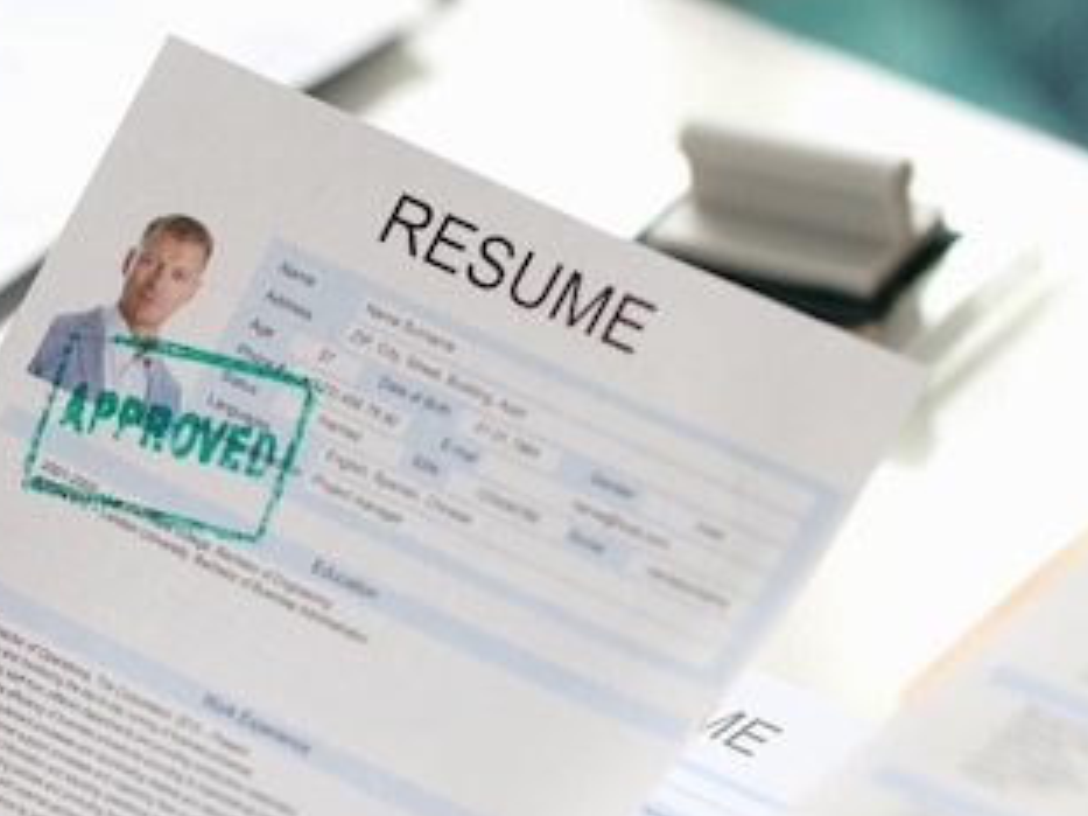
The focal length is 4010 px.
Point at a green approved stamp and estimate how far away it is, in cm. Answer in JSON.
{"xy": [176, 443], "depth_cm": 74.3}
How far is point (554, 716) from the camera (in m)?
0.696
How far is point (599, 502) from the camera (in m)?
0.703
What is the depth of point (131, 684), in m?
0.729
